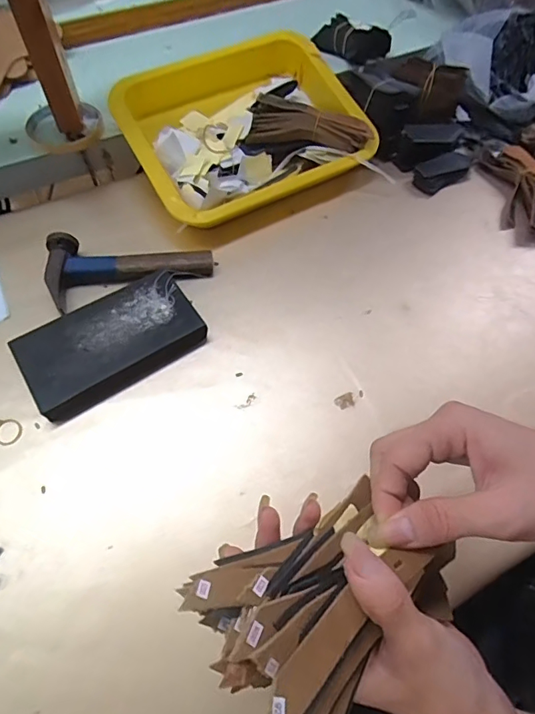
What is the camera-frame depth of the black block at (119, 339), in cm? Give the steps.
Edges: (27, 388), (192, 305)
Actual size parallel to the image plane ≈ 16.6 cm
Size in the image = √((192 - 27)² + (388 - 305)²) = 185 px
Focal length ≈ 480 px
Depth = focal length · actual size / size in the image = 480 · 16.6 / 185 = 43.1 cm
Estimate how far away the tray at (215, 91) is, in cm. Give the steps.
Edges: (141, 168), (343, 85)
Actual size parallel to the image plane ≈ 24.7 cm
Size in the image = √((343 - 141)² + (168 - 85)²) = 218 px
Depth = focal length · actual size / size in the image = 480 · 24.7 / 218 = 54.4 cm
